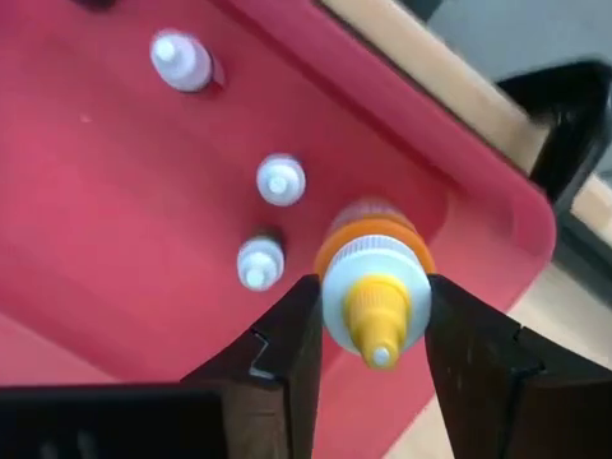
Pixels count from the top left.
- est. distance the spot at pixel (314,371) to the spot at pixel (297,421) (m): 0.014
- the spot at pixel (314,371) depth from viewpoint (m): 0.085
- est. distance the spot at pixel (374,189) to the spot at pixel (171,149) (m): 0.089
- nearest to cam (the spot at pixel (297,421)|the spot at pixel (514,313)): spot at pixel (297,421)
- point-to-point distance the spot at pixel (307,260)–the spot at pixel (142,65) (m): 0.108
